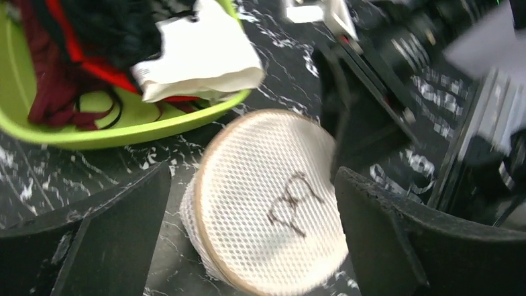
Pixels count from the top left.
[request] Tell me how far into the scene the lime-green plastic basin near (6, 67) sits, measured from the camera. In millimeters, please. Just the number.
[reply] 312
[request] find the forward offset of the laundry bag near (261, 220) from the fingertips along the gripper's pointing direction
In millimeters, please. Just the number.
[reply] 22
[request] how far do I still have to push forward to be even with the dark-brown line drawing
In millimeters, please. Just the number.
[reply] 43
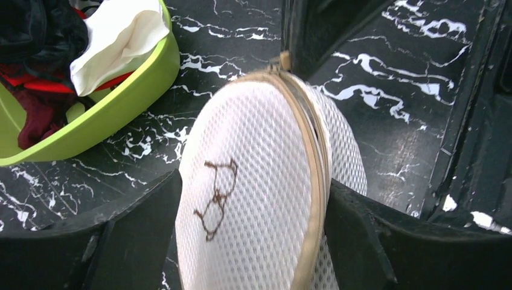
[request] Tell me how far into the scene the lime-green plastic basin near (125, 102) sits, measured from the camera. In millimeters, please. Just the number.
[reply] 289
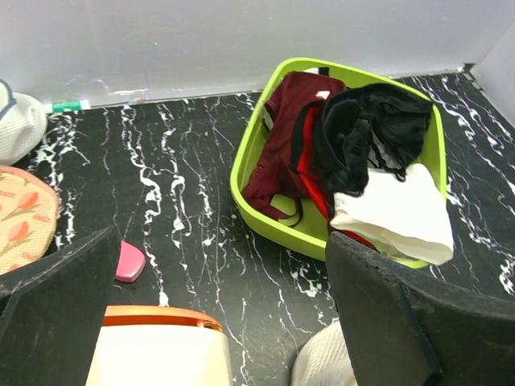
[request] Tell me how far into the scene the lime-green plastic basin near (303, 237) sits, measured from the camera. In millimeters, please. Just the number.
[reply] 403
